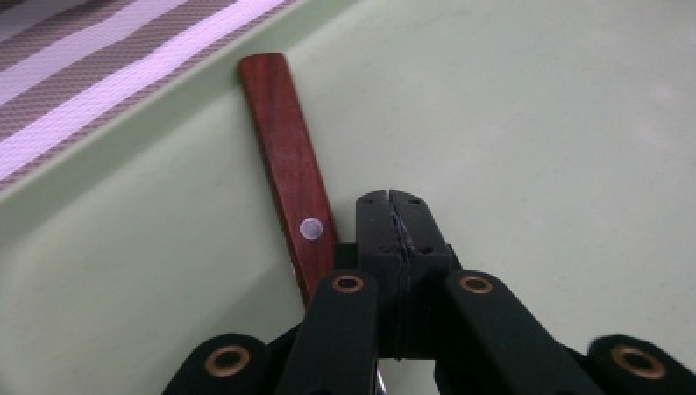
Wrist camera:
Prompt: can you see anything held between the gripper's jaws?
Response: no, the jaws look closed with nothing visible between them.

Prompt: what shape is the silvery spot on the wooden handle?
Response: a small circle

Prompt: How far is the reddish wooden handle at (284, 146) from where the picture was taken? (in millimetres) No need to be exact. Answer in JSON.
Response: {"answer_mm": 117}

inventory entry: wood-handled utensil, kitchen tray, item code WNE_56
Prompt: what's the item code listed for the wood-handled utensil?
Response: the item code is WNE_56.

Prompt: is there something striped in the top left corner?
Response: yes, there's a striped surface in the top left corner.

